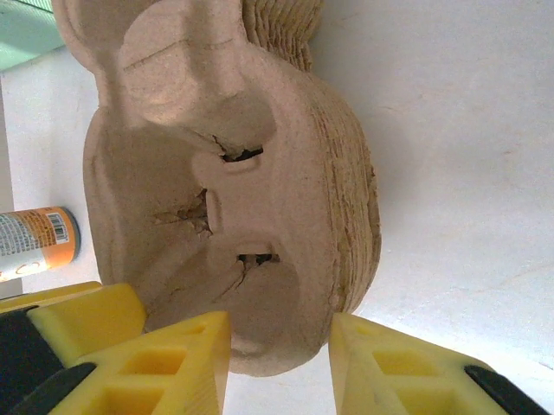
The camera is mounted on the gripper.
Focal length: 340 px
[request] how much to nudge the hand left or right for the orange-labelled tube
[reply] Something like 192 millimetres left.
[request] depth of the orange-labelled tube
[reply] 265 millimetres.
